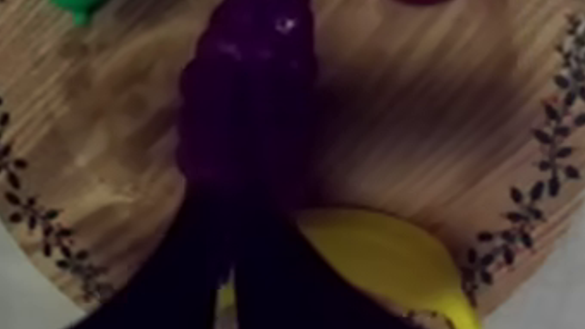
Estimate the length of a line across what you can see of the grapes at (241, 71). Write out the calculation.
Physical size ≈ 5.1 cm
Endpoints: (185, 69), (316, 75)
Apparent size = √((316 − 185)² + (75 − 69)²) = 131 px
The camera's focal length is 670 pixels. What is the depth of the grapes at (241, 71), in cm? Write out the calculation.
Distance = focal length × physical size ÷ apparent size = 670 × 5.1 ÷ 131 = 26.1 cm
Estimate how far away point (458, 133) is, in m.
0.28
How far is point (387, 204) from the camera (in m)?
0.30
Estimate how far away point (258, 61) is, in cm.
24.9
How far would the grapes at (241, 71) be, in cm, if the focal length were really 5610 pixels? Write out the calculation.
Distance = focal length × physical size ÷ apparent size = 5610 × 5.1 ÷ 131 = 218.4 cm
